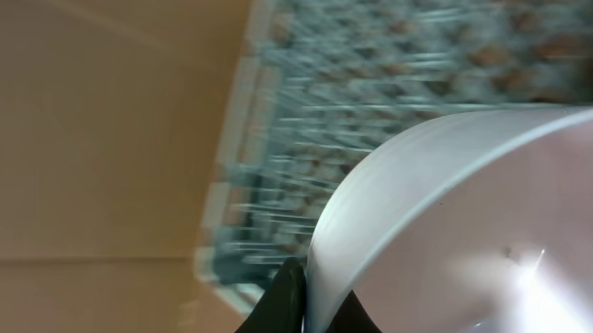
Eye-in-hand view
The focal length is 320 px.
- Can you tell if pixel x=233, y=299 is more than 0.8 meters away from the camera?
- no
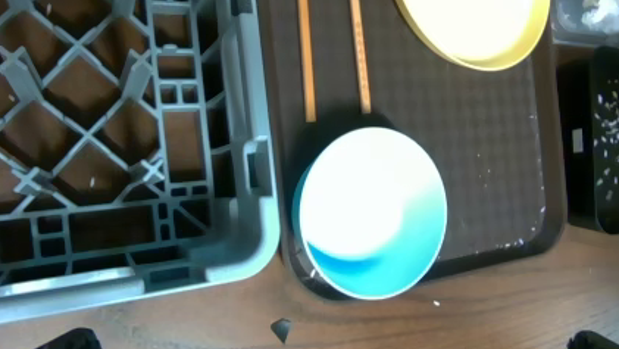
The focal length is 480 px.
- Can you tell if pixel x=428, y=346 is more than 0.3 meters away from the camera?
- yes
